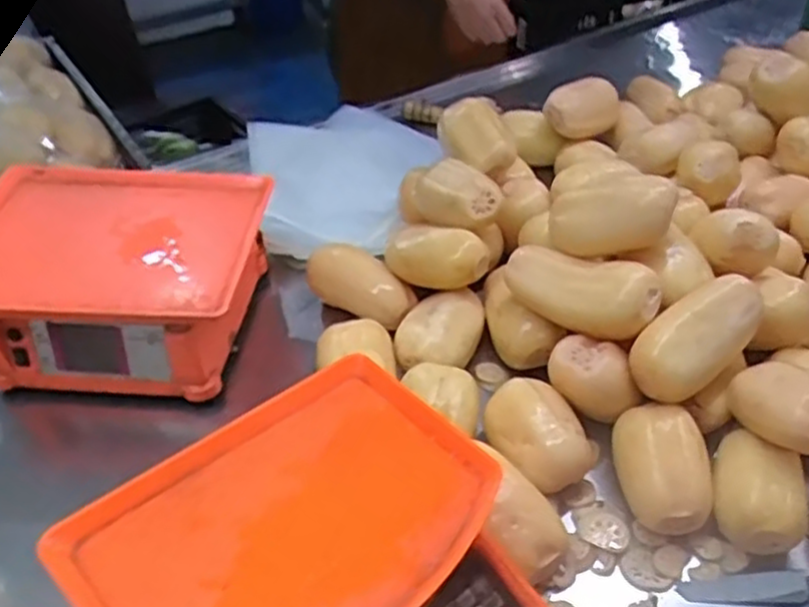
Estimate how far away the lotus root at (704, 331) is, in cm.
72.1
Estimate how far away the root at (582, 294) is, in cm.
74.8
